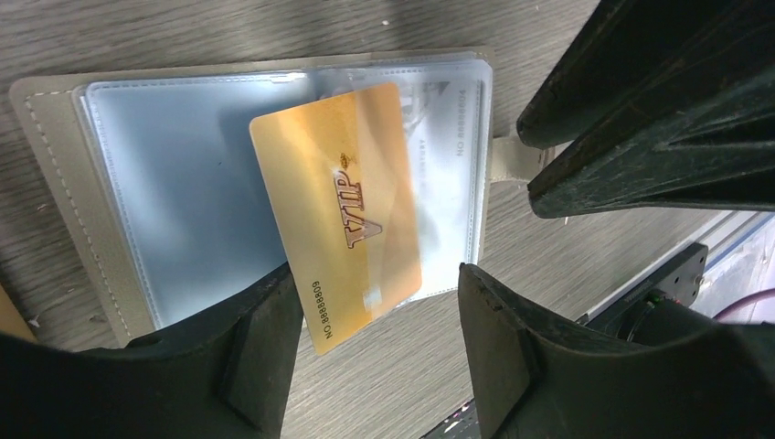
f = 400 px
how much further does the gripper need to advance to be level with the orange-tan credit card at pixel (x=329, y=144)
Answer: 1.2 centimeters.
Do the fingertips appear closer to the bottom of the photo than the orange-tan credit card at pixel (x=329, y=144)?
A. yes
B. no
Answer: A
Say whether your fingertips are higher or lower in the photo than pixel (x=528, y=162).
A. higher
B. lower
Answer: B
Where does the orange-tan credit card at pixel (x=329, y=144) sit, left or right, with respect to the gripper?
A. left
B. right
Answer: A
